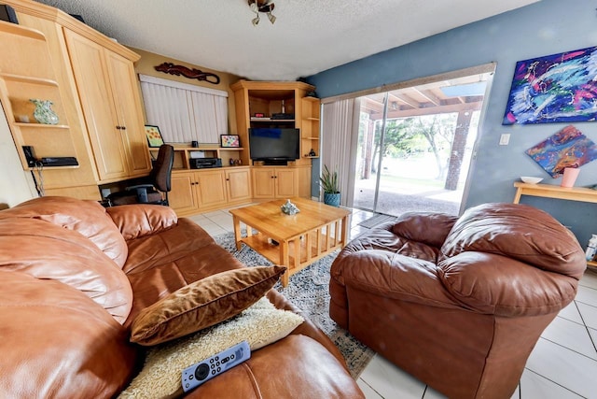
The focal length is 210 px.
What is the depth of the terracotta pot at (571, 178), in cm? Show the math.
Opposite edges: (572, 167), (567, 187)
Physical span ≈ 18.2 cm
Apparent span = √((572 − 567)² + (187 − 167)²) = 21 px
Distance = focal length × physical span ÷ apparent span = 210 × 18.2 ÷ 21 = 182.0 cm
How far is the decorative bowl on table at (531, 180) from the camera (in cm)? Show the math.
Opposite edges: (520, 178), (542, 180)
Physical span ≈ 21.8 cm
Apparent span = √((542 − 520)² + (180 − 178)²) = 22 px
Distance = focal length × physical span ÷ apparent span = 210 × 21.8 ÷ 22 = 208.1 cm
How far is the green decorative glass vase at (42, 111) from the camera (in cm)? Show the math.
Opposite edges: (29, 99), (58, 123)
Physical span ≈ 33.0 cm
Apparent span = √((58 − 29)² + (123 − 99)²) = 38 px
Distance = focal length × physical span ÷ apparent span = 210 × 33.0 ÷ 38 = 182.4 cm
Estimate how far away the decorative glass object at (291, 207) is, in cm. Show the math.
Opposite edges: (286, 200), (299, 212)
Physical span ≈ 17.2 cm
Apparent span = √((299 − 286)² + (212 − 200)²) = 18 px
Distance = focal length × physical span ÷ apparent span = 210 × 17.2 ÷ 18 = 200.7 cm
